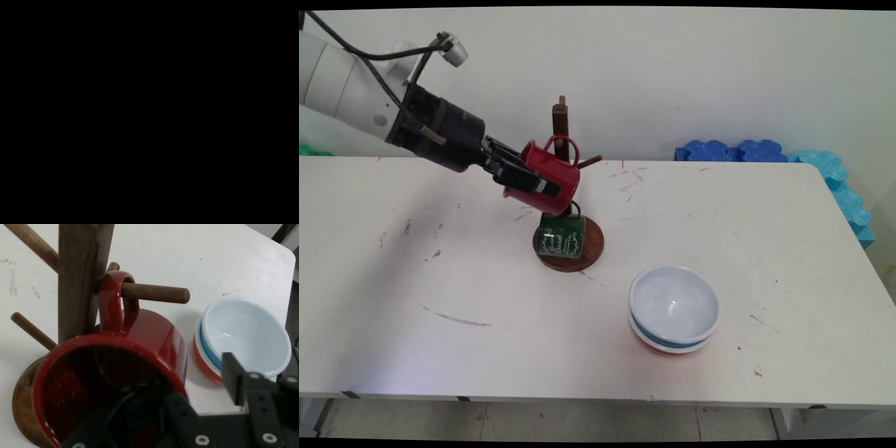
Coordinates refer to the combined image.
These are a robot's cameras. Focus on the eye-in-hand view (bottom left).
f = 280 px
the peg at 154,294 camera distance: 17.1 cm.
